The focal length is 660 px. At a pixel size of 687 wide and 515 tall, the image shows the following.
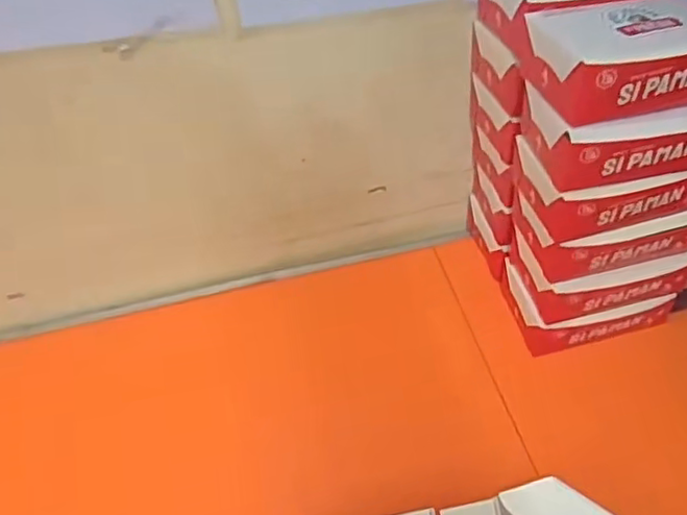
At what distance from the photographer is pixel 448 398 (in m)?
0.758

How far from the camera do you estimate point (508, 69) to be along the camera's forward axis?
62.7 cm

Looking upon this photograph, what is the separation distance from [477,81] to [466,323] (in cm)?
28.7

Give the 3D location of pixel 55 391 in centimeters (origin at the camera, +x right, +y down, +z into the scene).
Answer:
(-31.9, 14.9, 87.6)

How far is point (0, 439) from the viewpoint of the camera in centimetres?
85.7

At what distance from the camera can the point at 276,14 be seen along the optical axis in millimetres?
639

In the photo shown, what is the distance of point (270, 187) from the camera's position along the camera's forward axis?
0.799 m

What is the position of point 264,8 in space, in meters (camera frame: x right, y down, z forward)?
(-0.068, -0.236, 0.632)

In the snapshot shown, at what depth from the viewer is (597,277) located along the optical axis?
653 millimetres

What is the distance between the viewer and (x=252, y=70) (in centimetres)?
69.2

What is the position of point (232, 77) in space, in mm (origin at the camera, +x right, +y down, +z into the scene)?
(-104, -186, 696)

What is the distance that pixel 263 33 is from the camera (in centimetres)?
66.5

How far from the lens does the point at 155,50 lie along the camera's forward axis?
0.660 m
